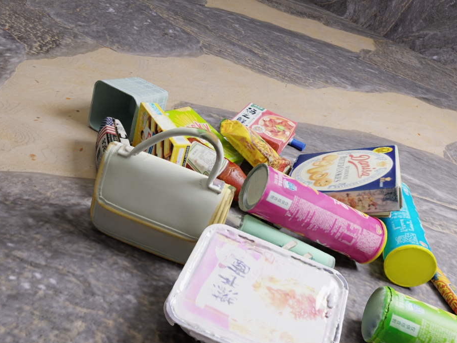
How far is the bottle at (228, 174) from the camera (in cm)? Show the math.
Endpoints: (190, 147), (244, 218)
True span: about 14.0 cm
Apparent span = sqrt((244 - 190)^2 + (218 - 147)^2) = 89 px
Focal length: about 460 px
Distance from the camera = focal length * true span / apparent span = 460 * 14.0 / 89 = 72.4 cm
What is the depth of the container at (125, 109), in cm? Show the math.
Endpoints: (90, 107), (165, 107)
True span: about 13.4 cm
Apparent span = 165 - 90 = 75 px
Distance from the camera = focal length * true span / apparent span = 460 * 13.4 / 75 = 82.2 cm
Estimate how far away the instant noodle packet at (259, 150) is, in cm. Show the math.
Endpoints: (222, 120), (286, 174)
True span: about 15.0 cm
Apparent span = sqrt((286 - 222)^2 + (174 - 120)^2) = 84 px
Distance from the camera = focal length * true span / apparent span = 460 * 15.0 / 84 = 82.1 cm
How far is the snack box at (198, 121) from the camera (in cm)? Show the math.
Endpoints: (173, 109), (238, 165)
True span: about 15.4 cm
Apparent span = sqrt((238 - 173)^2 + (165 - 109)^2) = 86 px
Distance from the camera = focal length * true span / apparent span = 460 * 15.4 / 86 = 82.4 cm
